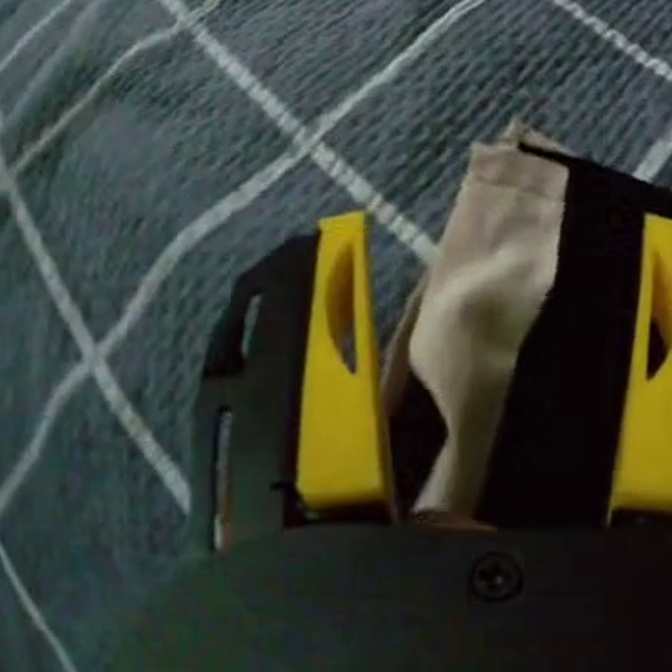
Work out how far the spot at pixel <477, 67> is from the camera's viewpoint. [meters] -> about 0.284 metres
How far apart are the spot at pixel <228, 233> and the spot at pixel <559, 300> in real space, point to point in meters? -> about 0.214 metres
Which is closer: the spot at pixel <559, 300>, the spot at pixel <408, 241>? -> the spot at pixel <559, 300>
